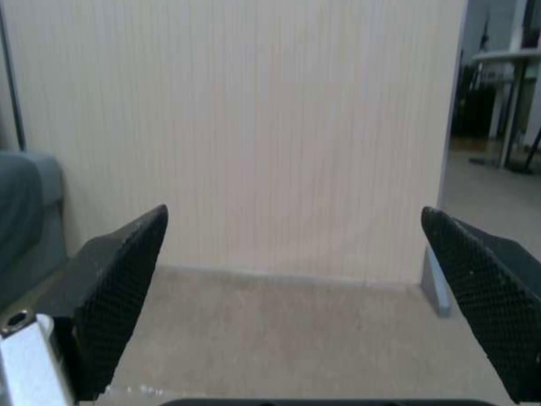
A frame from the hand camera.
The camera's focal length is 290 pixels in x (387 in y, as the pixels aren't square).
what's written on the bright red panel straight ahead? the panel is pale cream, with no visible writing
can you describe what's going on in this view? two dark, textured gripper fingers reach in from the left and right, with nothing held between them. behind them is a pale panel with faint vertical lines standing over a beige floor. there's something grey and padded on the left, and a table is partly visible in the background on the right.
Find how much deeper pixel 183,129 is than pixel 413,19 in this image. approximately 132 mm
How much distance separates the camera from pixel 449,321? approximately 815 mm
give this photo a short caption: gripper facing a plain pale panel
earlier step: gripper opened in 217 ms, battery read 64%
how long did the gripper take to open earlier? 217 ms
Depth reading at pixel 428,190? approximately 882 mm
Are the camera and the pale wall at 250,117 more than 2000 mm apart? no
